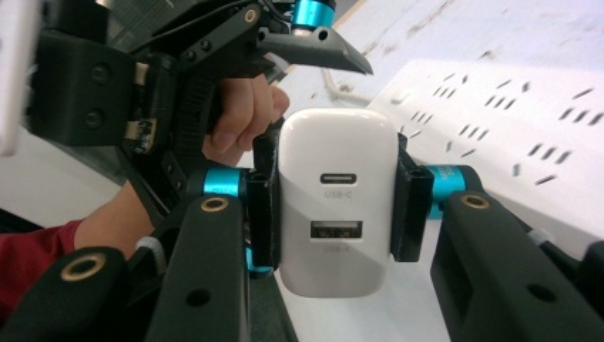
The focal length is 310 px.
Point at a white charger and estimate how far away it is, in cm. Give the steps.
Location: (338, 143)
Opposite edges: (338, 109), (338, 297)
Apparent size = 297 - 109 = 188 px
Physical size ≈ 5.9 cm
Depth = focal length × physical size / apparent size = 310 × 5.9 / 188 = 9.7 cm
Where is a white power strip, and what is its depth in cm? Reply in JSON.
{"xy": [509, 120], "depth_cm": 17.7}
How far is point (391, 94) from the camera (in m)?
0.263
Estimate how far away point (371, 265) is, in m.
0.097
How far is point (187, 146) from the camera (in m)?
0.163
